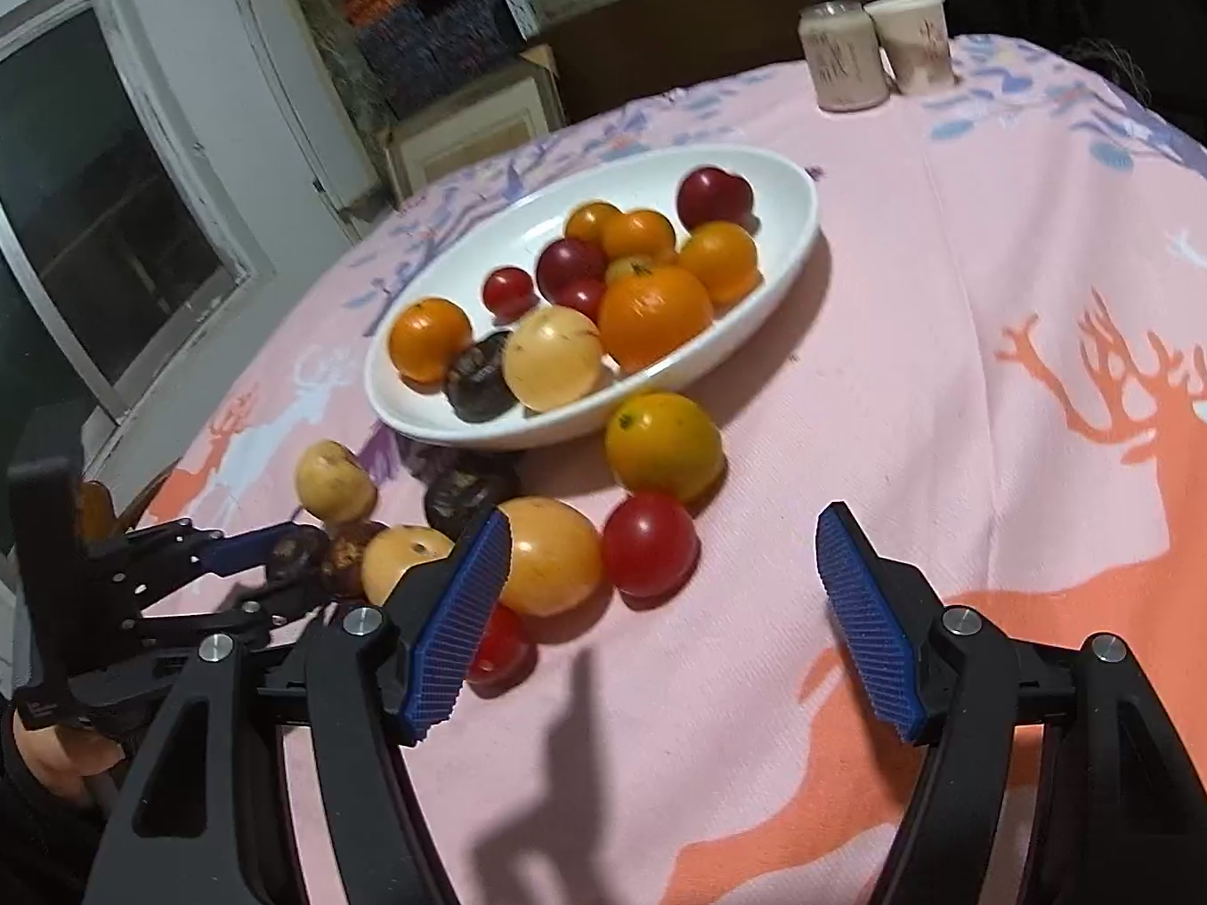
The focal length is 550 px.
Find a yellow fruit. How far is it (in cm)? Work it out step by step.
Position in the image: (660, 441)
Edges: (605, 432), (723, 457)
Span in pixels = sqrt((723 - 605)**2 + (457 - 432)**2) = 121 px
Real span ~ 3.8 cm
Depth = focal length * real span / span in pixels = 550 * 3.8 / 121 = 17.3 cm
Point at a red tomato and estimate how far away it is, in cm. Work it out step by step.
Position in the image: (650, 534)
Edges: (633, 496), (665, 594)
Span in pixels = sqrt((665 - 633)**2 + (594 - 496)**2) = 103 px
Real span ~ 3.1 cm
Depth = focal length * real span / span in pixels = 550 * 3.1 / 103 = 16.6 cm
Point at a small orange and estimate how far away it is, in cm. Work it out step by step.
Position in the image: (650, 313)
Edges: (602, 341), (701, 282)
Span in pixels = sqrt((701 - 602)**2 + (341 - 282)**2) = 115 px
Real span ~ 4.4 cm
Depth = focal length * real span / span in pixels = 550 * 4.4 / 115 = 21.0 cm
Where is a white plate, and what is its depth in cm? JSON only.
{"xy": [788, 208], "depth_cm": 26.5}
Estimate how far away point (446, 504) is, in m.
0.194
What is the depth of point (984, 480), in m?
0.135
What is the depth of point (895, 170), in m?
0.305
